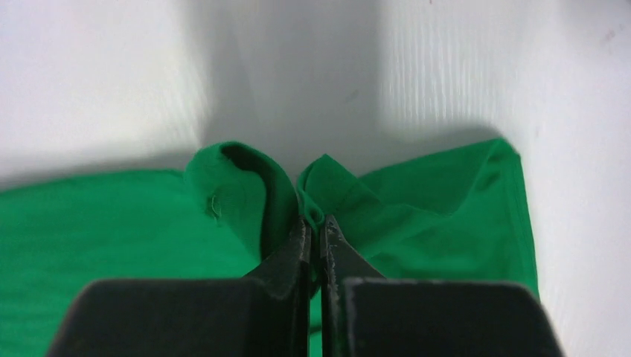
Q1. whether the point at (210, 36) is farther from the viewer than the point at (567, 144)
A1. No

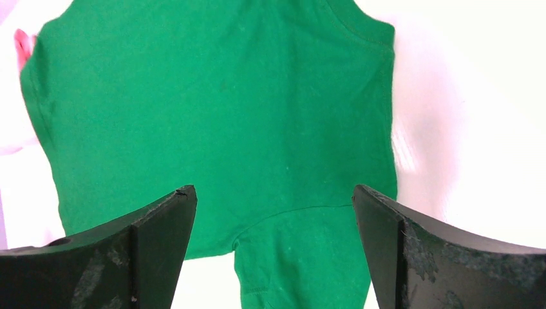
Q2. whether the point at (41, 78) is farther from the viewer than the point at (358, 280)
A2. Yes

